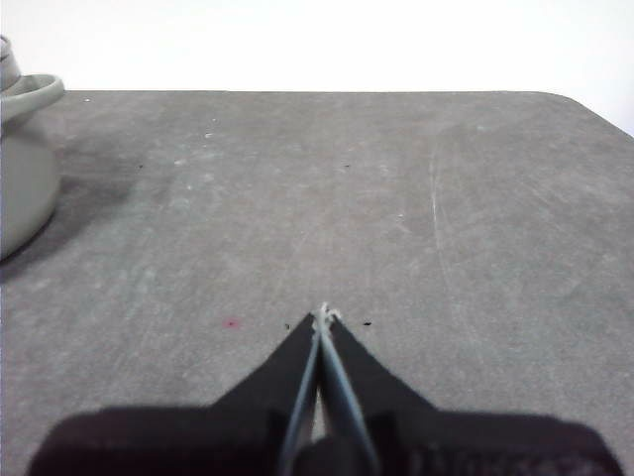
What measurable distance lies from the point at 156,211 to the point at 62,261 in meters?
0.09

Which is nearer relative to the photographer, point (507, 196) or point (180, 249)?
point (180, 249)

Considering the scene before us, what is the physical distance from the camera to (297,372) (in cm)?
9.1

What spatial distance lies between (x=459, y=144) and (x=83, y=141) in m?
0.46

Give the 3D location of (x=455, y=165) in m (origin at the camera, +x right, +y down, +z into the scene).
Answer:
(0.146, -0.080, 0.501)

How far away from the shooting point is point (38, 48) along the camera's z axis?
0.68 metres

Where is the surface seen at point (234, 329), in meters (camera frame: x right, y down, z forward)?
(-0.059, 0.061, 0.290)

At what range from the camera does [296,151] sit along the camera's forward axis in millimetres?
529

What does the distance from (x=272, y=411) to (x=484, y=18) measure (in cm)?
73.4

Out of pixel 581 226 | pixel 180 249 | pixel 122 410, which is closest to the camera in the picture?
pixel 122 410

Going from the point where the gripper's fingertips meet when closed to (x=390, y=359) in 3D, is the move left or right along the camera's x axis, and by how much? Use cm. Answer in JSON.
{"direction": "right", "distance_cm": 3.9}

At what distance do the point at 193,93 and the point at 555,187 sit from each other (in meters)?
0.54

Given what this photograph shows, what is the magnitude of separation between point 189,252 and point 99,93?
48.4 cm

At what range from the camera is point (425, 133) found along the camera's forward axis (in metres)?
0.58

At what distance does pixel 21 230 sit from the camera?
0.33 metres

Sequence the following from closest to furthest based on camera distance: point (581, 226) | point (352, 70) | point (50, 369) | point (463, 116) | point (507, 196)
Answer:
point (50, 369) → point (581, 226) → point (507, 196) → point (463, 116) → point (352, 70)

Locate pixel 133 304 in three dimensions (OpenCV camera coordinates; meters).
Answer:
(-0.132, 0.047, 0.308)

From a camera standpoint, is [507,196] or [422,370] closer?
[422,370]

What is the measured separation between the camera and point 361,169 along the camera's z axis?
1.614 feet

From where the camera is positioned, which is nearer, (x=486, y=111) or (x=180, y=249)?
(x=180, y=249)

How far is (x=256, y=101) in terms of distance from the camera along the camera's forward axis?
68.5cm

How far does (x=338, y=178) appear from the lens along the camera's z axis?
47.0 cm

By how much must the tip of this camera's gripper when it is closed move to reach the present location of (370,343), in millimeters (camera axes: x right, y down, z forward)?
(28, 38, 158)

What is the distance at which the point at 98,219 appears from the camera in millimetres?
397

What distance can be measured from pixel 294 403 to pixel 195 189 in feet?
1.29

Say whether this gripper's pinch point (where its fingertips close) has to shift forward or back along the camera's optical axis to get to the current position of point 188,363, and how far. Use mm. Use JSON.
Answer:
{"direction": "forward", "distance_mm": 144}

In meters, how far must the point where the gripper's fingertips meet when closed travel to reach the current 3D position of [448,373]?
0.17
